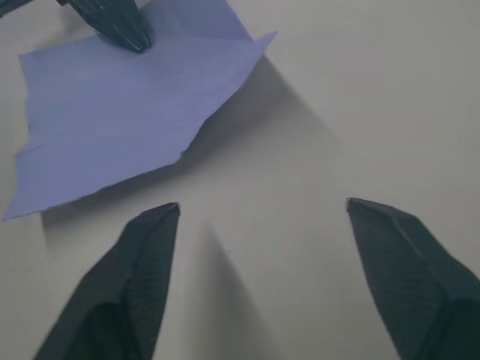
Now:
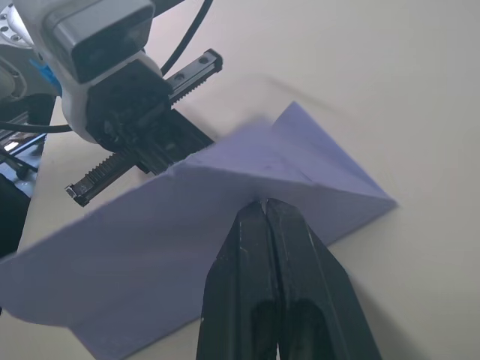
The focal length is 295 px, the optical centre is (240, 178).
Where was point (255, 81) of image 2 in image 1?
out of view
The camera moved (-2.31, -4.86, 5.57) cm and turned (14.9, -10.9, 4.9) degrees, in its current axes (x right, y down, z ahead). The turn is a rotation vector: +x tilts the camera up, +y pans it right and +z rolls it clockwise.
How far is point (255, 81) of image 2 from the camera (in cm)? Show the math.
Match in image 1: out of view, so can't triangulate
Estimated depth ≈ 23.9 cm
